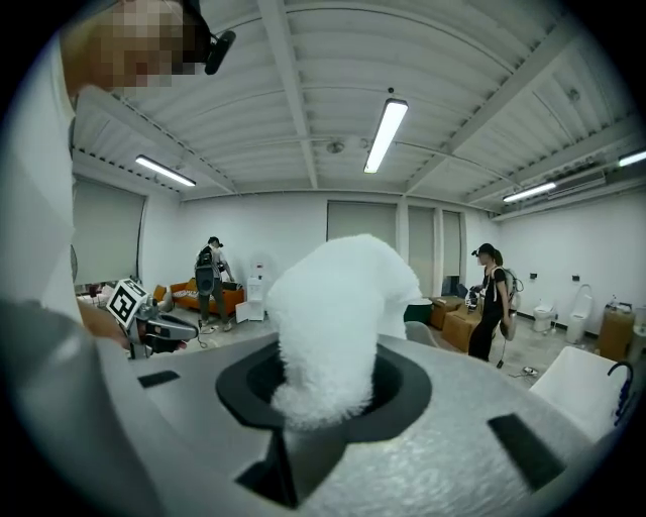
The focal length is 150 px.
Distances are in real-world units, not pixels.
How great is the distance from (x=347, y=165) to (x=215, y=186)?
3119 mm

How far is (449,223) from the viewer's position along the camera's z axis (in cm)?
307.2

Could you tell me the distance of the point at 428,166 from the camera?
196.2cm

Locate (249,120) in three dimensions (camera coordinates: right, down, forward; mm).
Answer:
(-875, -1554, 1330)

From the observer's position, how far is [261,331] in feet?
7.743

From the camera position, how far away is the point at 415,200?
3.041 m

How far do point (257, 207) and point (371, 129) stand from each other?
2.743m

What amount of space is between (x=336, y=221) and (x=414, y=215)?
71.12 inches

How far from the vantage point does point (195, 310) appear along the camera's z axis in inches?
106.46

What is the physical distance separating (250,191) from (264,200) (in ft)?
1.227

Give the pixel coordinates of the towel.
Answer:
[338,302]

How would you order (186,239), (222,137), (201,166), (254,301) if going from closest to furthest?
(222,137), (201,166), (254,301), (186,239)

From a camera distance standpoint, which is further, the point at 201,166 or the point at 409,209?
the point at 409,209

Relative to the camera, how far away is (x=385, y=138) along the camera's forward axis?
51.55 inches

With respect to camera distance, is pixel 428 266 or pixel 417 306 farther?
pixel 428 266

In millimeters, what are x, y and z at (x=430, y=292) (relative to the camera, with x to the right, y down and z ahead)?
(2453, 897, 3069)

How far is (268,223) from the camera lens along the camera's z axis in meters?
3.200

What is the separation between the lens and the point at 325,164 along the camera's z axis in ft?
7.751
